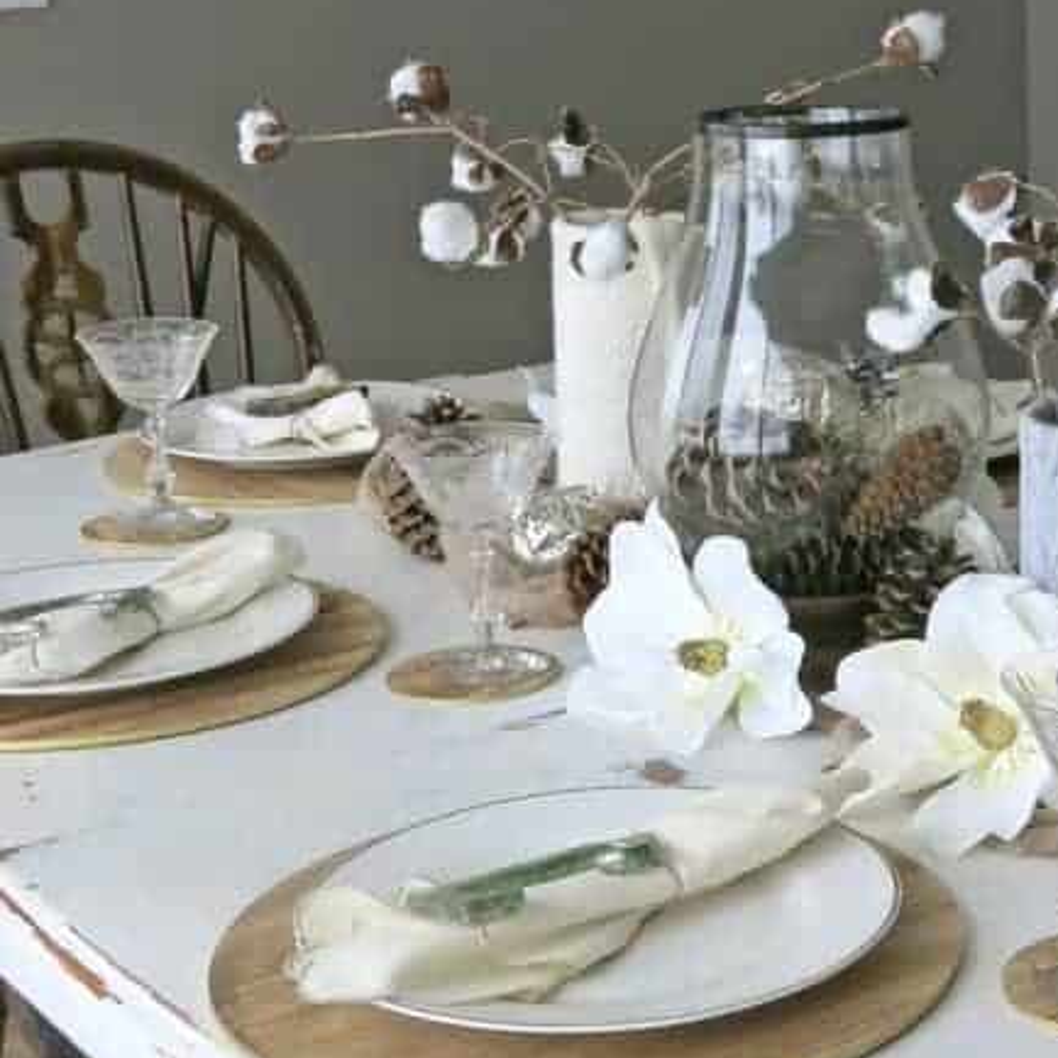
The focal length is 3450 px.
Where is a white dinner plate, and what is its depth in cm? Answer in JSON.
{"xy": [670, 944], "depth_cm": 158.3}
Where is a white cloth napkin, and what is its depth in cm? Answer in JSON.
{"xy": [548, 915], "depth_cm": 154.7}
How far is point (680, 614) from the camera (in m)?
1.814
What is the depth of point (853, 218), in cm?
192.5
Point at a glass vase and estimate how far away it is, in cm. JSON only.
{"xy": [805, 340], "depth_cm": 191.9}
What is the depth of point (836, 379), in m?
1.929
